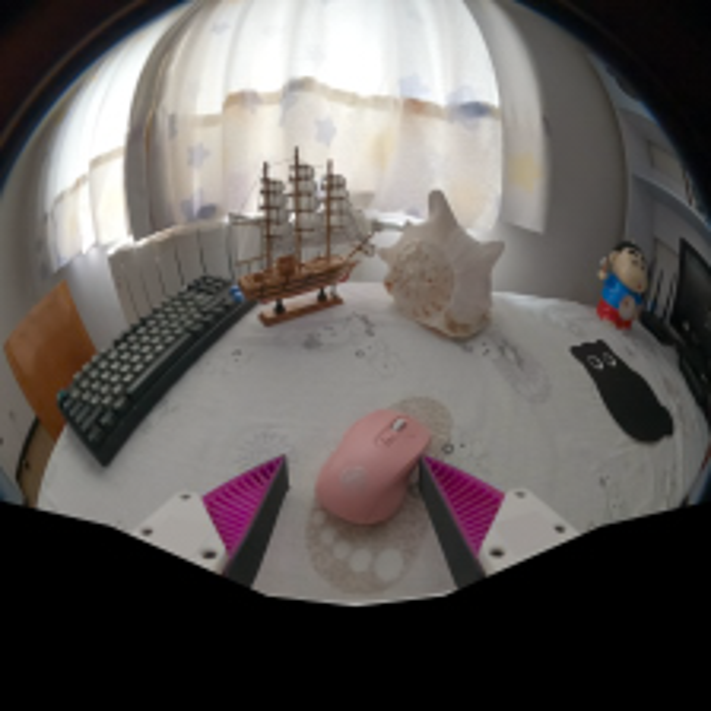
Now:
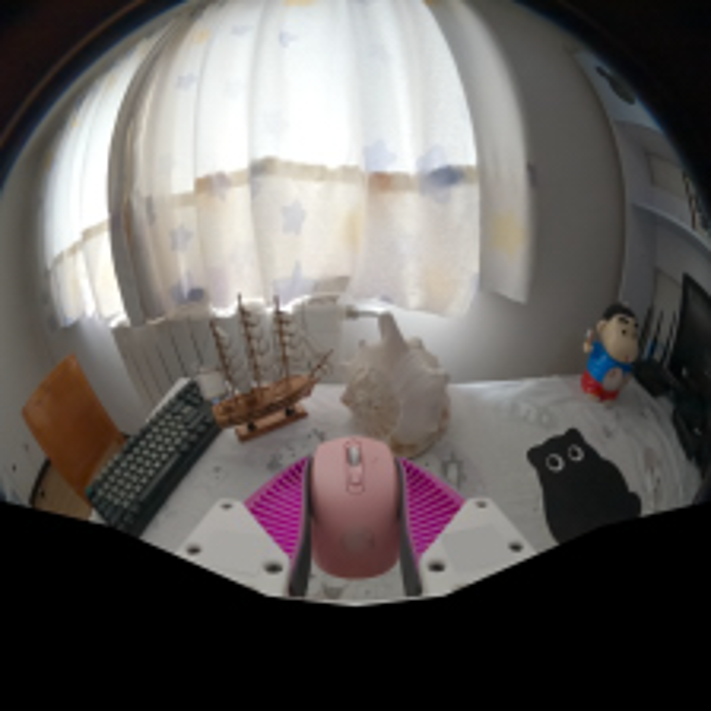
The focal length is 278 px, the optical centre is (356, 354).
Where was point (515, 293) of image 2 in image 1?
[532, 224]
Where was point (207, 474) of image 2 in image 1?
[224, 359]
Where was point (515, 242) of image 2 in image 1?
[532, 177]
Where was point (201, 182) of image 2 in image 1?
[233, 96]
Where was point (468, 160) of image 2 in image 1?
[493, 100]
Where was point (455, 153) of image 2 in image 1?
[482, 93]
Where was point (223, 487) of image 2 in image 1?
[246, 370]
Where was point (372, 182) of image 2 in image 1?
[407, 105]
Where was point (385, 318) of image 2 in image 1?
[435, 196]
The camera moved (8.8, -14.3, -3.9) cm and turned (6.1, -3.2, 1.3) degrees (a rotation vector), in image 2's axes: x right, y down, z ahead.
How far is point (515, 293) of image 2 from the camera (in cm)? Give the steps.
Match in image 1: (532, 224)
Lens distortion: too large to triangulate
Estimated depth ~ 60.1 cm
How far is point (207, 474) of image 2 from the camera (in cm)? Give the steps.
Match in image 1: (224, 359)
Lens distortion: too large to triangulate
Estimated depth ~ 35.7 cm
